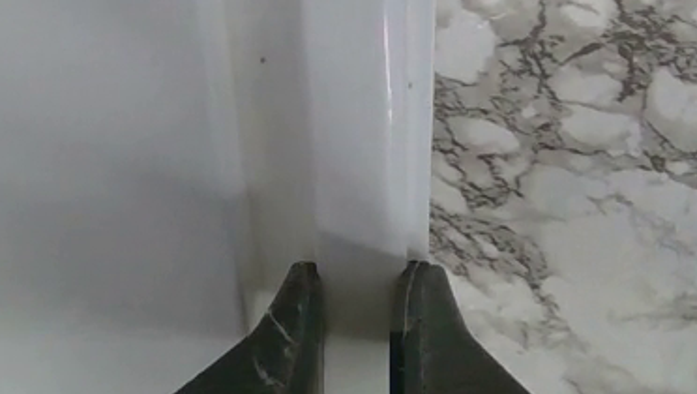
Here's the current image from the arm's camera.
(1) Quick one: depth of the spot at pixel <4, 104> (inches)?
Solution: I'd say 6.2 inches.
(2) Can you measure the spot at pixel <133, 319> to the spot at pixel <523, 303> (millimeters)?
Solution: roughly 150 millimeters
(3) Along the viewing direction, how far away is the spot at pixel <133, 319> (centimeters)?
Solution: It's 18.0 centimeters away.
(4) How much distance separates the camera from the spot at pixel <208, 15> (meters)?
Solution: Roughly 0.151 meters from the viewpoint.
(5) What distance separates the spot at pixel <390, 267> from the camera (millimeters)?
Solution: The camera is 144 millimeters from the spot at pixel <390, 267>.
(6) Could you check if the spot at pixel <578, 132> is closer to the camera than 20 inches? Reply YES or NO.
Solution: YES
